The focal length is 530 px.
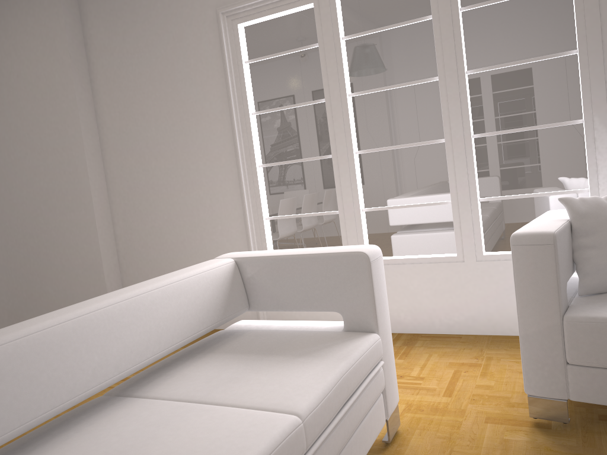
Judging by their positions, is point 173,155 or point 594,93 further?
point 173,155

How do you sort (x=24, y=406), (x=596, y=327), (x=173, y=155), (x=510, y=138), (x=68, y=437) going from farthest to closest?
(x=173, y=155) → (x=510, y=138) → (x=596, y=327) → (x=68, y=437) → (x=24, y=406)

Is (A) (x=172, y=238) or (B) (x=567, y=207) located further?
(A) (x=172, y=238)

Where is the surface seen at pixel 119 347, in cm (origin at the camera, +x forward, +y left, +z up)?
(173, 61, -43)

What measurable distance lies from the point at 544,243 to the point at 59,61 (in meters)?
4.18

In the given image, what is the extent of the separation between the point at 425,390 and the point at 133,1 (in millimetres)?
3741

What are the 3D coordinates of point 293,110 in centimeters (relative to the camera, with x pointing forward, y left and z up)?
(390, 7, 79)

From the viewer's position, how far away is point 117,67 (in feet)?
14.8

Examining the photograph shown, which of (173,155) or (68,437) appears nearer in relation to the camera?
(68,437)

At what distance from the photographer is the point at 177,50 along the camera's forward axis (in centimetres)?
422

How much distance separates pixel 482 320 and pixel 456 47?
1761 millimetres

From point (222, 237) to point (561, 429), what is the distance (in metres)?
2.79

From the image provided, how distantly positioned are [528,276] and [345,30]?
2.22 meters

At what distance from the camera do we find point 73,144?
4.60 meters

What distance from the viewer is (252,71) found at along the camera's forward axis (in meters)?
4.01

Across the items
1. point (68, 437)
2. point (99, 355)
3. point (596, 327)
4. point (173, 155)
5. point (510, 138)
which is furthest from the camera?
point (173, 155)

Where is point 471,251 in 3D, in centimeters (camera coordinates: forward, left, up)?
(342, -109, -23)

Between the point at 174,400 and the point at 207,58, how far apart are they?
3036mm

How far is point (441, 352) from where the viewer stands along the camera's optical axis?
10.6 feet

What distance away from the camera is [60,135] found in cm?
466

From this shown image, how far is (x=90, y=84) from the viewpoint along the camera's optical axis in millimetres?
4668

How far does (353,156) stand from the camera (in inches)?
145

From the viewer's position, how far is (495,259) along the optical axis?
3.37 m
